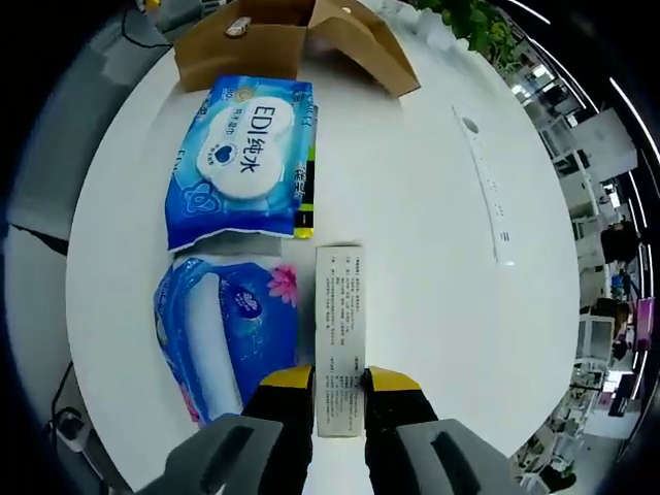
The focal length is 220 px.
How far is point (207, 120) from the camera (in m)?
0.138
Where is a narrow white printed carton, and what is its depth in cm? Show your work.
Position in the image: (339, 345)
Edge pixels: (314, 341), (364, 341)
Size in pixels = 364 − 314 = 50 px
Physical size ≈ 2.7 cm
Distance = focal length × physical size / size in pixels = 220 × 2.7 / 50 = 11.9 cm
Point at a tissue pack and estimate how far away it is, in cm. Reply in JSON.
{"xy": [227, 330], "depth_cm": 9.8}
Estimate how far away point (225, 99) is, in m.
0.142
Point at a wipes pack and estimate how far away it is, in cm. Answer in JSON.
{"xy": [242, 160], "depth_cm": 13.9}
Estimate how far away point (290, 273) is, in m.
0.135
